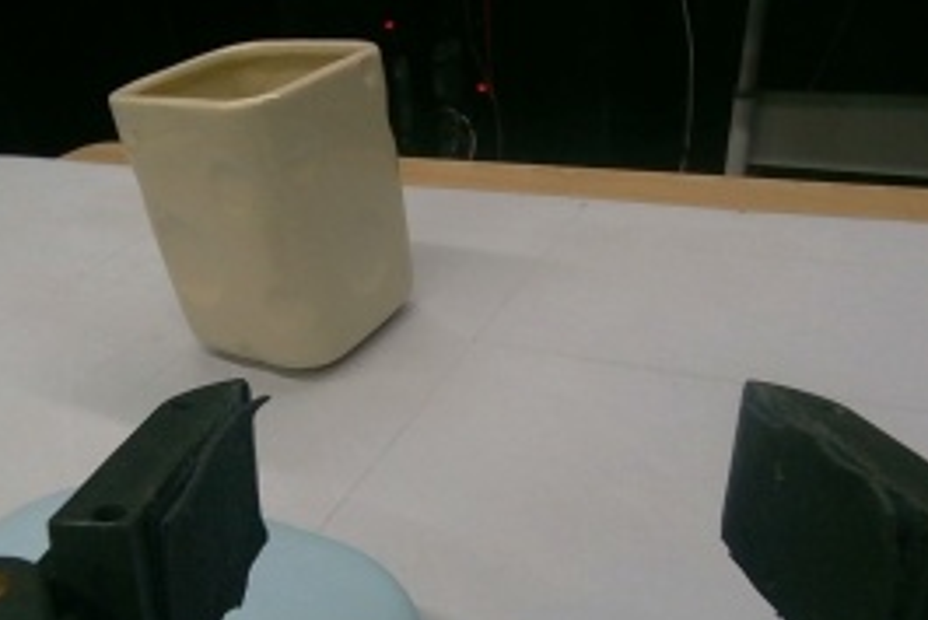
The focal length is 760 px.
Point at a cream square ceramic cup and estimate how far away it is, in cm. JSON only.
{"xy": [257, 134], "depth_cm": 24.0}
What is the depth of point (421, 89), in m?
1.654
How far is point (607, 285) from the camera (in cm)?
33.0
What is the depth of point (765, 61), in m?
1.331
